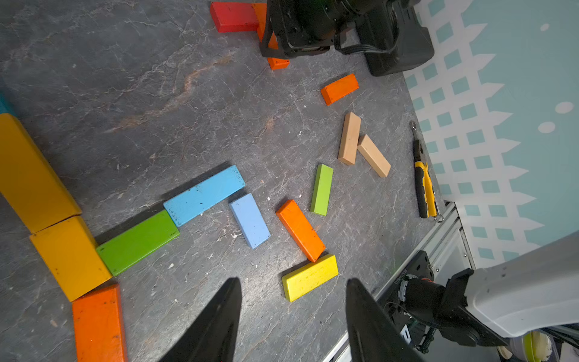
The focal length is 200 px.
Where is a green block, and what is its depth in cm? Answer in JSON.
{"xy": [127, 248], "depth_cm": 18.9}
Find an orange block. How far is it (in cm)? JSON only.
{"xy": [292, 217], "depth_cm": 28.5}
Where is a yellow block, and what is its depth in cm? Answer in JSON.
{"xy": [302, 281], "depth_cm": 27.8}
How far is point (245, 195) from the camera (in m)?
0.25
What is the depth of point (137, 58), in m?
0.23
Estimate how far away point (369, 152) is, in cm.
38.8
